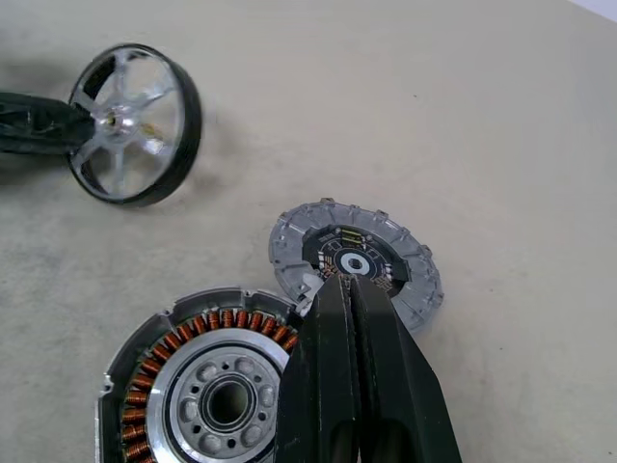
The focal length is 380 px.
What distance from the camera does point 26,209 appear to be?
7.92 inches

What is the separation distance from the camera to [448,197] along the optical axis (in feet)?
0.841

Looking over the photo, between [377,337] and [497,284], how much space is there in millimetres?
181

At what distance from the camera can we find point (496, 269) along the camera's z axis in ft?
0.747

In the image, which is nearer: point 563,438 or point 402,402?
point 402,402

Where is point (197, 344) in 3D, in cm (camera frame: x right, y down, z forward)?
(-4.3, 4.5, 15.2)

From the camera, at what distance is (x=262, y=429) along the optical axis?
5.48 inches

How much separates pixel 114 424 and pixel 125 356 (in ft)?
0.077

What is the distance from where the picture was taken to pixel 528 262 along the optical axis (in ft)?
0.764

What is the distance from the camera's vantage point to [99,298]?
0.595 ft

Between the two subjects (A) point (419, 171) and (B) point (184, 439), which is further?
(A) point (419, 171)

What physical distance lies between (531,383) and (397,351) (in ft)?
0.545

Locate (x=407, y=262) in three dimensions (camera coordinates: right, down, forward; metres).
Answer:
(0.055, 0.016, 0.204)

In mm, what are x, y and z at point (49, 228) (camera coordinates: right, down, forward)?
(-134, -2, 198)

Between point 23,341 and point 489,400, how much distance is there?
0.216 m

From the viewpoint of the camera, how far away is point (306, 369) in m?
0.068

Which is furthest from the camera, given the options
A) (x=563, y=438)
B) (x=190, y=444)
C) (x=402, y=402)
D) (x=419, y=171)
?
(x=419, y=171)

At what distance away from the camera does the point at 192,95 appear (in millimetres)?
212

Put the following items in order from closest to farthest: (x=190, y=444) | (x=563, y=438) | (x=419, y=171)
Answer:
(x=190, y=444), (x=563, y=438), (x=419, y=171)

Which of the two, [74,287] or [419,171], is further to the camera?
[419,171]

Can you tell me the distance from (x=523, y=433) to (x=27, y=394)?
0.718 feet

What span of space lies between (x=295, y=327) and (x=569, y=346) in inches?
6.07

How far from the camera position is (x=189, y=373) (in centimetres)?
14.4
